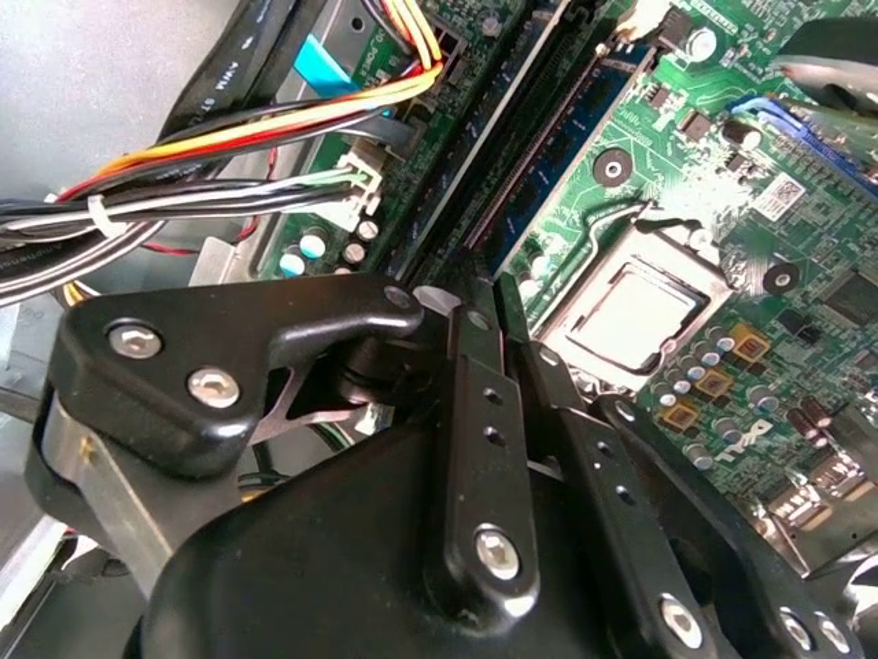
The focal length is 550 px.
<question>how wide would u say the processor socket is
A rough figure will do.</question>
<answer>0.05 meters</answer>
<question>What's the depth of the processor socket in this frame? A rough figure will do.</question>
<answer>0.19 meters</answer>
